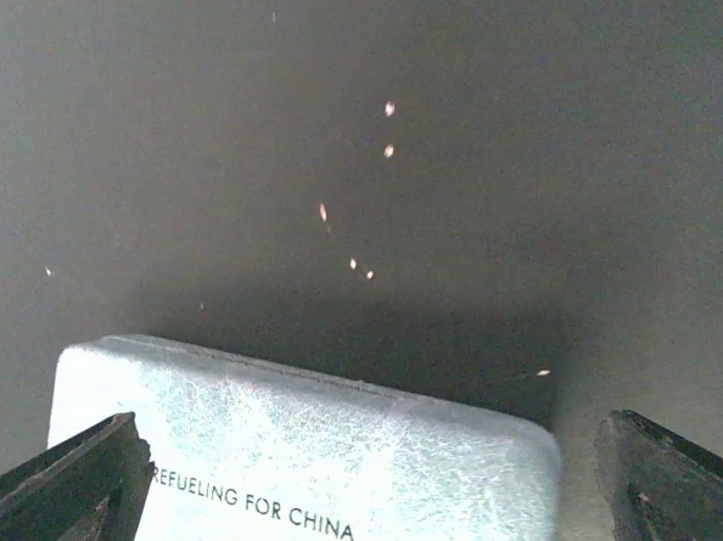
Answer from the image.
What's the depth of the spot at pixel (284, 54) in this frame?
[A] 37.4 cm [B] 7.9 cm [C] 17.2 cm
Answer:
C
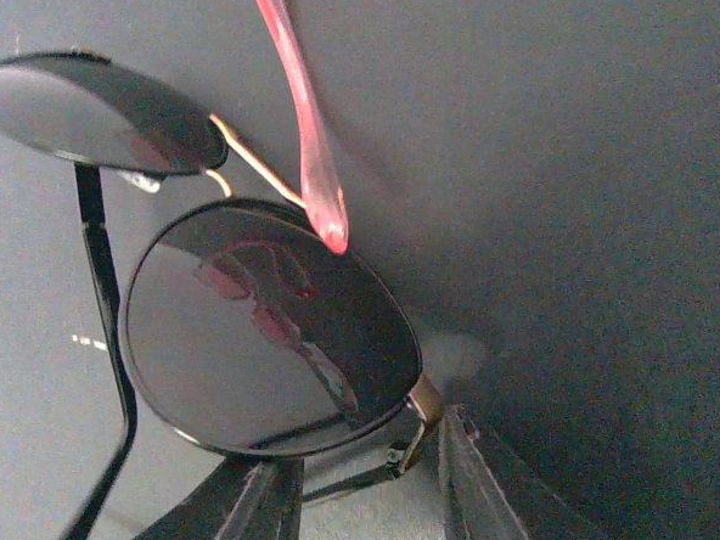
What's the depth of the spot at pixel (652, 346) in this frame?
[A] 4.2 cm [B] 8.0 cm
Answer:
B
